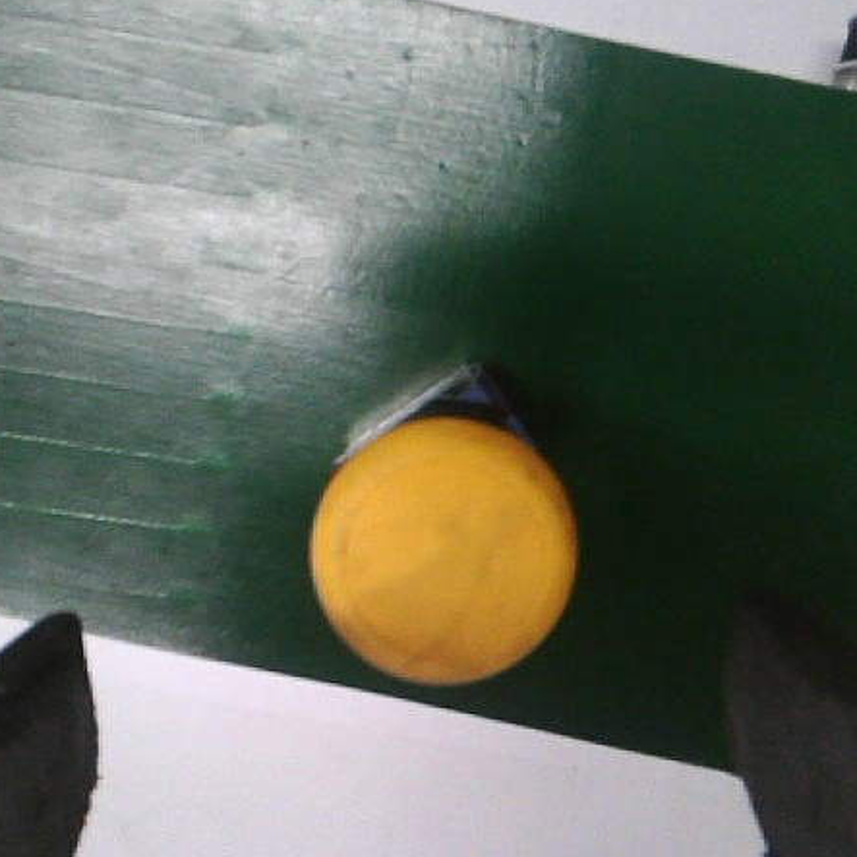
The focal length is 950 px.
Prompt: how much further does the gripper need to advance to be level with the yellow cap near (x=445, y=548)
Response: 19 millimeters.

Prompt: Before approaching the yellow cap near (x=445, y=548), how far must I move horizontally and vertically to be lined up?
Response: Right 3 millimeters; up 8 millimeters.

